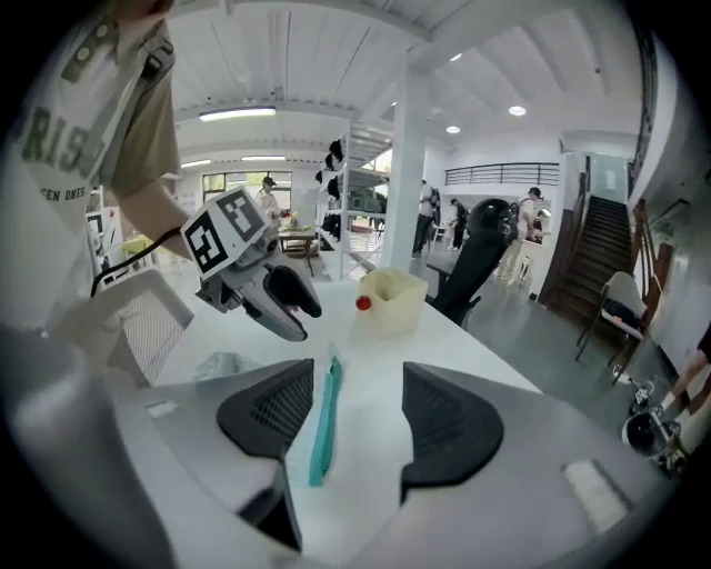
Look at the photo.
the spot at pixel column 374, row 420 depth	0.170m
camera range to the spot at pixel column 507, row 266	2.453m
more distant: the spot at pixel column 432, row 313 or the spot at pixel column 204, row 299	the spot at pixel column 432, row 313
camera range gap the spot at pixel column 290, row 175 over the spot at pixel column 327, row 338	4.301m
